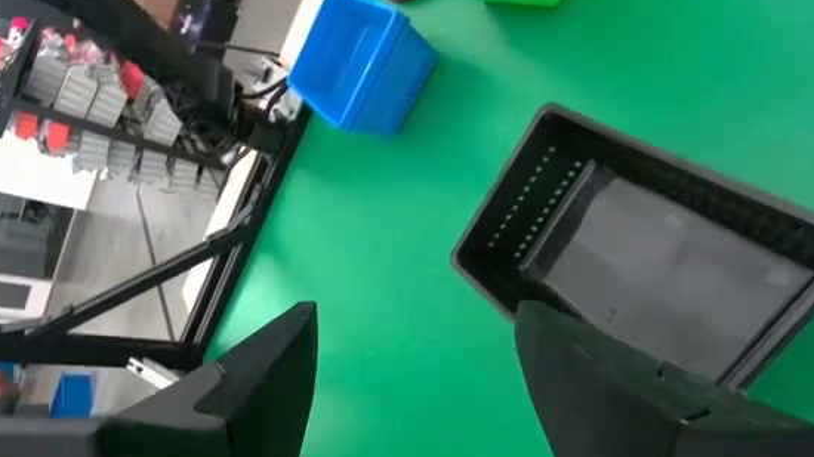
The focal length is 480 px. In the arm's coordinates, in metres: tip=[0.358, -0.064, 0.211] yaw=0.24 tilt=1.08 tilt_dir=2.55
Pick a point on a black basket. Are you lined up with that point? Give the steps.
Black basket: at (616, 234)
Spot straight below the gripper: (727, 367)
Offset right in the image ≈ -0.041 m
Offset up in the image ≈ 0.081 m
Image right, in the arm's axes = (cos(yaw), sin(yaw)) = (cos(0.24), sin(0.24)) = (0.971, 0.238)
Image up, in the arm's axes = (-sin(yaw), cos(yaw)) = (-0.238, 0.971)
Move = offset right × image right + offset up × image up = -0.041 × (0.971, 0.238) + 0.081 × (-0.238, 0.971) = (-0.059, 0.069) m
Goal = tip + move = (0.358, -0.064) + (-0.059, 0.069) = (0.299, 0.005) m
Distance to move = √((-0.059)² + 0.069²) = 0.091 m
Lined up (within 0.02 m)? 0.091 ≥ 0.02, so no
